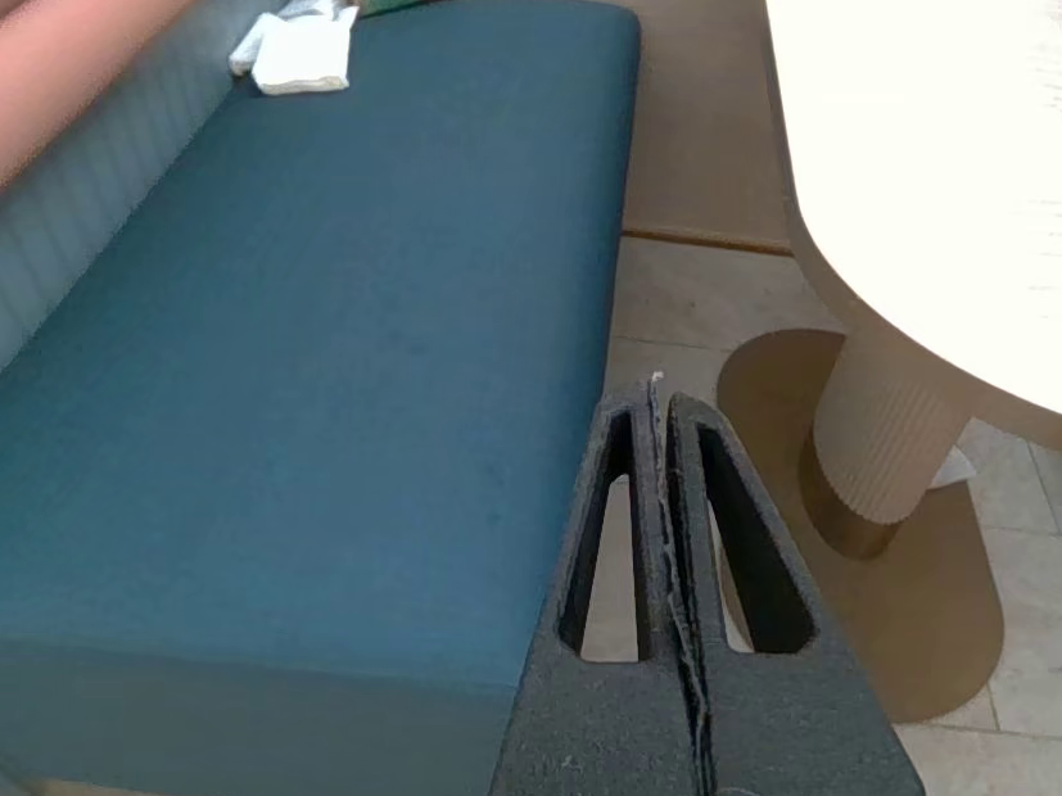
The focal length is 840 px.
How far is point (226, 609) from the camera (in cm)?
59.5
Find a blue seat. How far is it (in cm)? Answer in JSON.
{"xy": [195, 578], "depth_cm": 60.7}
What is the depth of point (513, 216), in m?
0.93
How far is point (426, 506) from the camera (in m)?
0.66
